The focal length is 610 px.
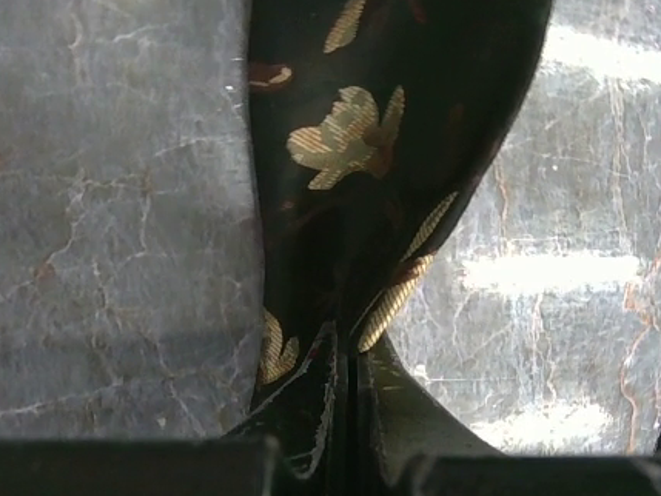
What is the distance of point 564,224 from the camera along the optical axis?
187mm

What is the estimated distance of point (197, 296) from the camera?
0.144 m

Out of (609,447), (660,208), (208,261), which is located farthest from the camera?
(609,447)

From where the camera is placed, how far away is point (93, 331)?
136 millimetres

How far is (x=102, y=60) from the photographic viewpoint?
12.3 centimetres

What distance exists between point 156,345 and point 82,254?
0.089 ft

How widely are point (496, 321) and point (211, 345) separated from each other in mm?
88

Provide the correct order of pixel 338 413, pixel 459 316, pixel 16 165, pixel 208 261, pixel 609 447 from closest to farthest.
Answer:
pixel 338 413 → pixel 16 165 → pixel 208 261 → pixel 459 316 → pixel 609 447

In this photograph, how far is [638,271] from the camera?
0.207m

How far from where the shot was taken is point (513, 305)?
0.611 feet

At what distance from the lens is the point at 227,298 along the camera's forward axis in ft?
0.482

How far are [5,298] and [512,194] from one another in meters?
0.132

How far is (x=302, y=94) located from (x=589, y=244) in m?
0.111

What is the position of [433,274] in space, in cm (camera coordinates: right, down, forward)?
(2.9, 0.8, 17.1)

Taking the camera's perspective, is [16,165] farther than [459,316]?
No

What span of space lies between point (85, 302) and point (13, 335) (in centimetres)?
1.6

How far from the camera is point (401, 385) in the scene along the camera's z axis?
10.0cm

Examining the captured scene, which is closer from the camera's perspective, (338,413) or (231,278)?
(338,413)

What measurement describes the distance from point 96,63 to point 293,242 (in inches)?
2.27

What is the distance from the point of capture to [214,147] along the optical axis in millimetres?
137

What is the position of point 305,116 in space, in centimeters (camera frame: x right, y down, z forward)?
(-0.6, -3.1, 14.2)

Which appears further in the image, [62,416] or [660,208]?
[660,208]

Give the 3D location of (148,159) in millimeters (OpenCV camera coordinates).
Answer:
(-39, -19, 132)
